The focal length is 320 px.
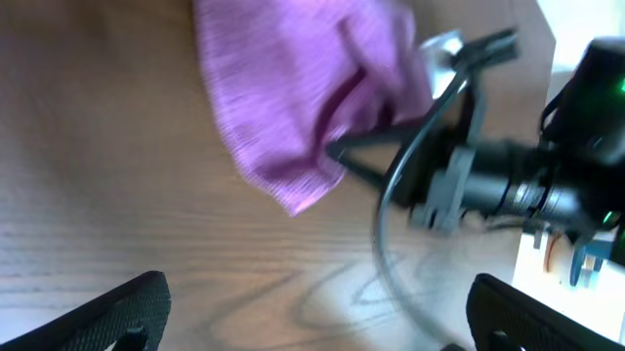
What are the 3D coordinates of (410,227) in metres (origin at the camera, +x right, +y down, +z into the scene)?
(0.133, 0.072, 0.443)

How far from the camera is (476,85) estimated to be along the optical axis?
0.666 feet

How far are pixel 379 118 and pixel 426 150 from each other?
0.108 meters

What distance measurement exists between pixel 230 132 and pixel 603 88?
0.750 feet

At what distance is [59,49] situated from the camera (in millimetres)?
162

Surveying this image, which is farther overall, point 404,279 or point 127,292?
point 404,279

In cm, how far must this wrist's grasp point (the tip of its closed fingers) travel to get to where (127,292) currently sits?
4.9

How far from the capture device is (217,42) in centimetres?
21.7

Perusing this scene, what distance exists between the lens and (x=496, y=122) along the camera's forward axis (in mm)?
621

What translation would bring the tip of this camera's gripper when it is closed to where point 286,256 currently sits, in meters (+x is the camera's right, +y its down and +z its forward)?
(-0.025, 0.040, 0.196)

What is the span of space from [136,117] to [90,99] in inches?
0.96

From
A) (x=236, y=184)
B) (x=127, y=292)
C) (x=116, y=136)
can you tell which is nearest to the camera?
(x=127, y=292)

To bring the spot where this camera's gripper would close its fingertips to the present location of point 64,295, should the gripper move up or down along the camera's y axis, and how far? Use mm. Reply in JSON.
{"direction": "down", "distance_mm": 34}

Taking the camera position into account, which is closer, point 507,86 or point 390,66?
point 390,66

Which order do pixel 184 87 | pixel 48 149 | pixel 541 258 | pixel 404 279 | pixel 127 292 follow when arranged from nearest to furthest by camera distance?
pixel 127 292 → pixel 48 149 → pixel 184 87 → pixel 404 279 → pixel 541 258

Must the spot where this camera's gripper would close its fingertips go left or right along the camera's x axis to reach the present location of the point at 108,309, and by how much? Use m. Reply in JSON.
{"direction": "left", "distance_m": 0.045}

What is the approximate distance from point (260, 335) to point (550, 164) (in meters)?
0.264

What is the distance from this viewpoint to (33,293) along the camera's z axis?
16.9 cm

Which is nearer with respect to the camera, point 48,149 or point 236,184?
point 48,149

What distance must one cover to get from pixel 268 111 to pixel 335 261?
0.178 meters

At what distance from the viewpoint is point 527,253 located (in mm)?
948

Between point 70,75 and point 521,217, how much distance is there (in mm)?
294

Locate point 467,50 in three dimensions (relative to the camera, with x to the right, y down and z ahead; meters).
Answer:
(0.096, -0.079, 0.198)

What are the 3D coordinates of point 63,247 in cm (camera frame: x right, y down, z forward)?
(-14.0, 4.0, 17.5)

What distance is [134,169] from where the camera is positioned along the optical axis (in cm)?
19.4

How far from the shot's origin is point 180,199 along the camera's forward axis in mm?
216

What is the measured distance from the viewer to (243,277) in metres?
0.261
